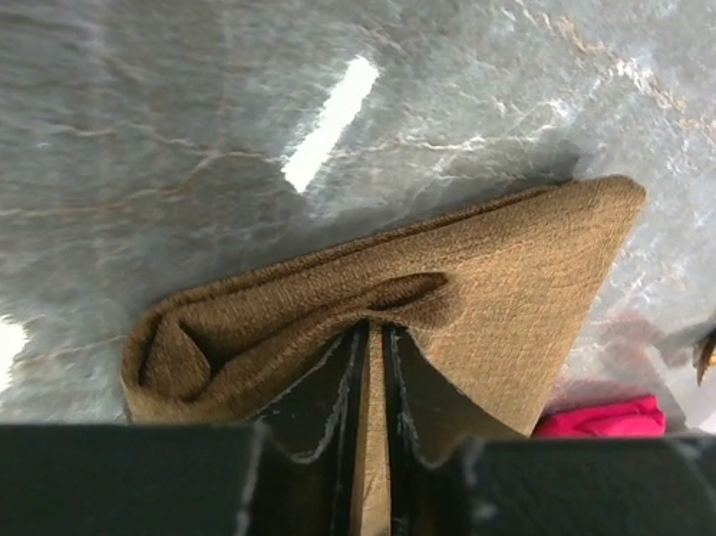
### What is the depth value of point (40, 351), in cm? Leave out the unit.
10.9

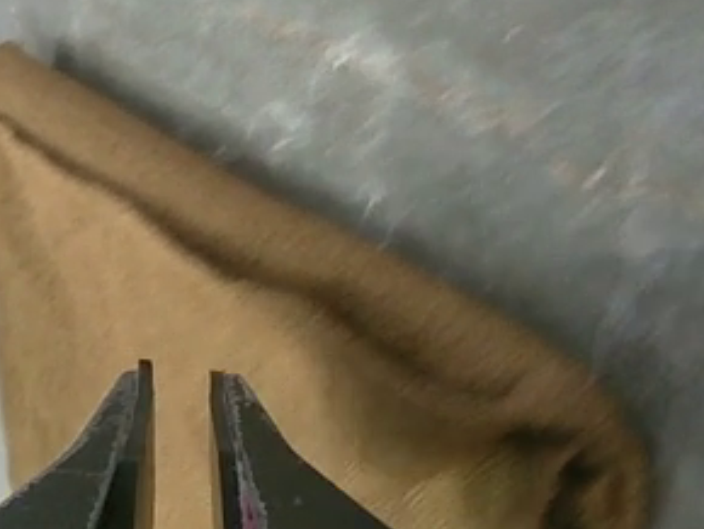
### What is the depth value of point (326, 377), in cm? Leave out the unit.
17.0

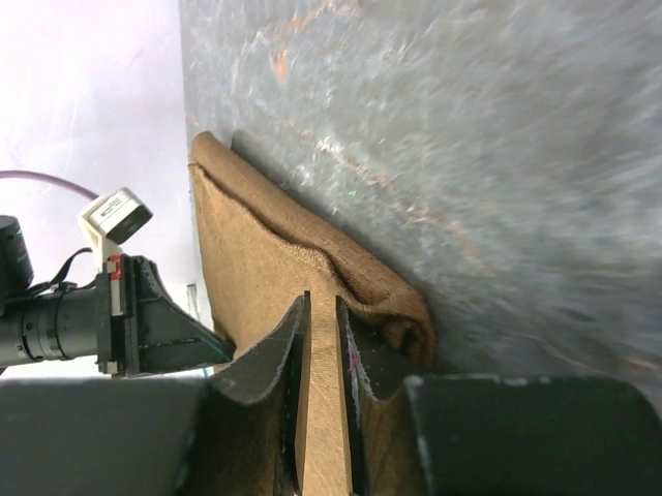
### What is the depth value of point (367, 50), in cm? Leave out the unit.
11.9

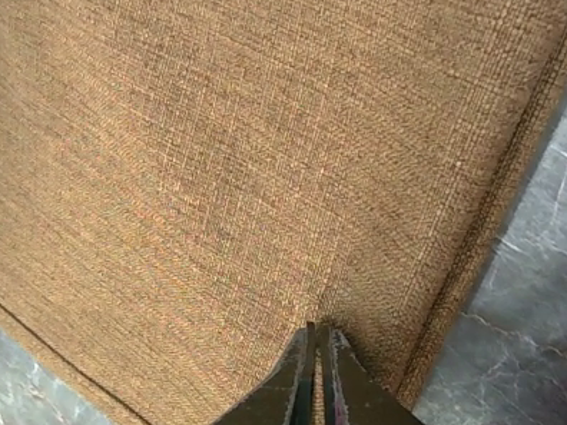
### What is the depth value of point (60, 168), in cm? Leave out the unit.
19.6

